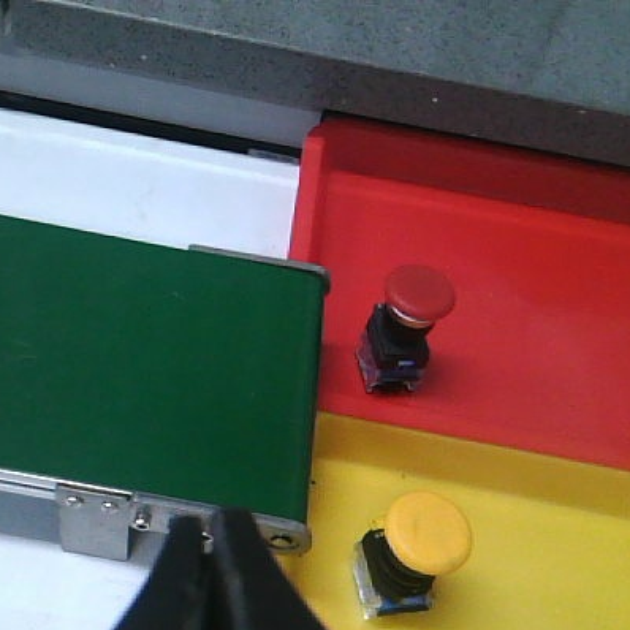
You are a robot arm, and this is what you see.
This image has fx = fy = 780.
**When packing items in order from the camera's right side to its left side, would the gripper be packed before the red button at (420, 292)?
Options: no | yes**
no

**Suppose a sheet of paper hides the photo's right half. Would most of the red button at (420, 292) be hidden?
Options: no | yes**
yes

**Splitting the image down the middle and listing items per half, on which half's list, right or left, does the yellow button at (426, 529) appear?
Options: left | right**
right

**Sliding the yellow button at (426, 529) straight sideways out of the frame, which way is the shorter trip, right or left?
Options: left | right**
right

